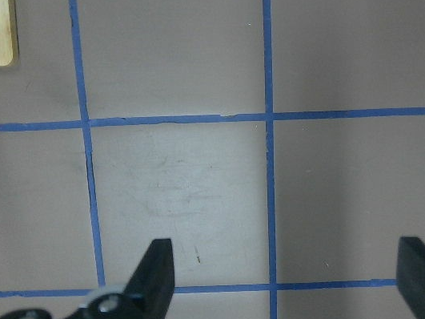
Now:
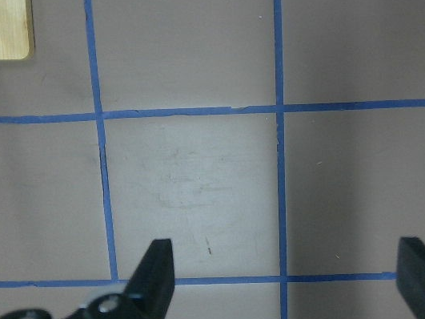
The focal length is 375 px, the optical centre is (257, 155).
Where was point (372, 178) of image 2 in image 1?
[361, 186]
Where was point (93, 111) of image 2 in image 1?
[79, 118]
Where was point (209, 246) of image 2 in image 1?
[198, 254]
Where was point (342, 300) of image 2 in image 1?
[331, 307]
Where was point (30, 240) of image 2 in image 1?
[15, 249]
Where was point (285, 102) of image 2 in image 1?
[274, 110]
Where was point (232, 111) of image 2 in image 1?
[221, 119]
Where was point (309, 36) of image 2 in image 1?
[298, 44]
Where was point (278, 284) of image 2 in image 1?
[267, 292]
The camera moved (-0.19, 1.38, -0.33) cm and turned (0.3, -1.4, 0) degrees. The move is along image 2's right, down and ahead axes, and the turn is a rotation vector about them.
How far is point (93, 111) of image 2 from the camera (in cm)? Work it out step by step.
In image 1: (79, 118)
Lens distortion: small
Without the rotation = (79, 118) rotated by (-0.3, 1.4, 0) degrees = (90, 120)
Parallax in y = 120 - 111 = 9 px, too small to triangulate
Depth by eye ≈ 50.6 cm
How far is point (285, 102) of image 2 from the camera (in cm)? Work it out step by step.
In image 1: (274, 110)
Lens distortion: small
Without the rotation = (274, 110) rotated by (-0.3, 1.4, 0) degrees = (283, 112)
Parallax in y = 112 - 102 = 10 px
Pixels from centre = 112 - 155 = -43 px
Depth = (focal length · move down - pixels from centre · move ahead) / parallax = (375 · 1.38 - (-43) · (-0.33)) / 10 = (517.5 - 14.19) / 10 = 503.31 / 10 = 50.3 cm
